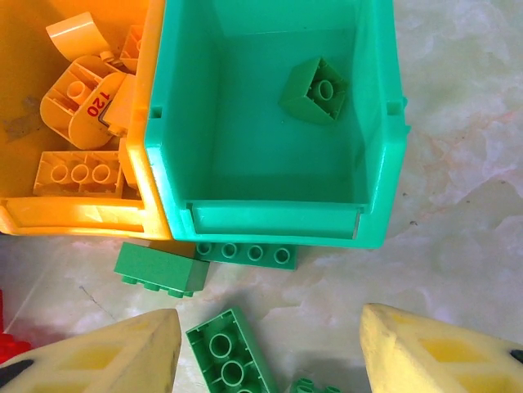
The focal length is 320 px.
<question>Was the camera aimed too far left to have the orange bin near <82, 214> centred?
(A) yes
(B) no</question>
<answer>(B) no</answer>
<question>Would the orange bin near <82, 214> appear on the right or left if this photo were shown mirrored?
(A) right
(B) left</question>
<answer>(A) right</answer>
